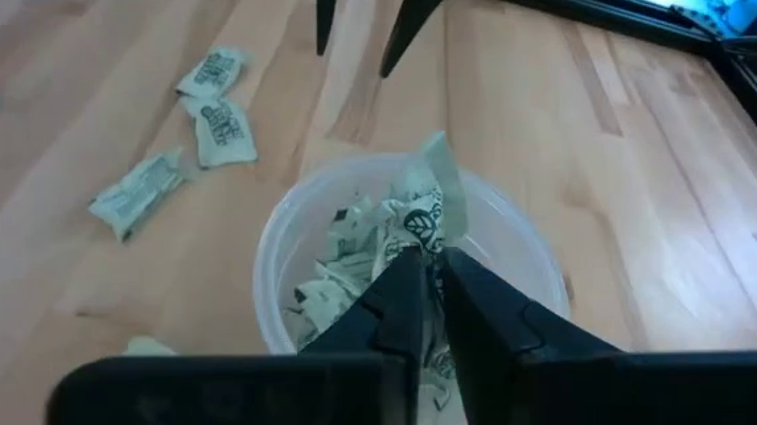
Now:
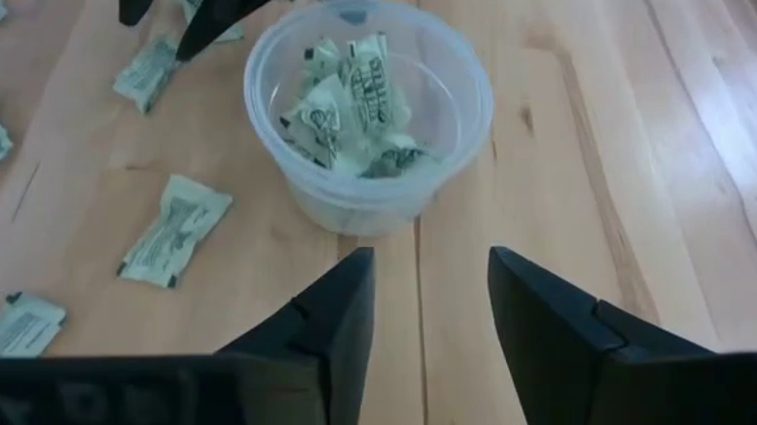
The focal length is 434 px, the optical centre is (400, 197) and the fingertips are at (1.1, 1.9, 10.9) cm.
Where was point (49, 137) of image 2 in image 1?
out of view
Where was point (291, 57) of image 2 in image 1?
[320, 217]
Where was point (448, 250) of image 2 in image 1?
out of view
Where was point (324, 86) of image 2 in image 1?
[353, 254]
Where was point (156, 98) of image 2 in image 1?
[140, 224]
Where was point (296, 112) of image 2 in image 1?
[316, 285]
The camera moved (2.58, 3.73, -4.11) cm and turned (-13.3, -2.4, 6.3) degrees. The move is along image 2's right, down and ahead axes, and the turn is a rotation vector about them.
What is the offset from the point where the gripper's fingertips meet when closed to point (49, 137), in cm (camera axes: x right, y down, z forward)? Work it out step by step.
Match in image 1: out of view, so can't triangulate
Estimated depth ≈ 24.2 cm
Right of the camera ≈ -19.9 cm
Down from the camera ≈ -3.4 cm
Offset = (right, down, depth) − fingertips = (-19.9, -3.4, 24.2) − (1.1, 1.9, 10.9) = (-21.0, -5.3, 13.3) cm
Would the fingertips close on that exact spot? no
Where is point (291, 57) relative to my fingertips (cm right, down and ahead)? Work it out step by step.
Match in image 1: (320, 217)
Lens distortion: small
With the camera's turn undone = (320, 217) rotated by (13.3, 2.4, -6.3) degrees = (335, 124)
Shift in y = 124 − 57 = 67 px
Pixels from centre = 124 − 197 = -73 px
Depth = (focal length × move down − pixels from centre × move ahead) ÷ shift = (434 × 3.73 − (-73) × (-4.11)) ÷ 67 = (1618.82 − 300.03) ÷ 67 = 1318.79 ÷ 67 = 19.7 cm
Right of the camera = (x − centre x) × depth ÷ focal length = (291 − 400) × 19.7 ÷ 434 = -4.9 cm
Down from the camera = (y − centre y) × depth ÷ focal length = (57 − 197) × 19.7 ÷ 434 = -6.4 cm
Offset = (right, down, depth) − fingertips = (-4.9, -6.4, 19.7) − (1.1, 1.9, 10.9) = (-6.0, -8.3, 8.8) cm
Would the fingertips close on that exact spot? no
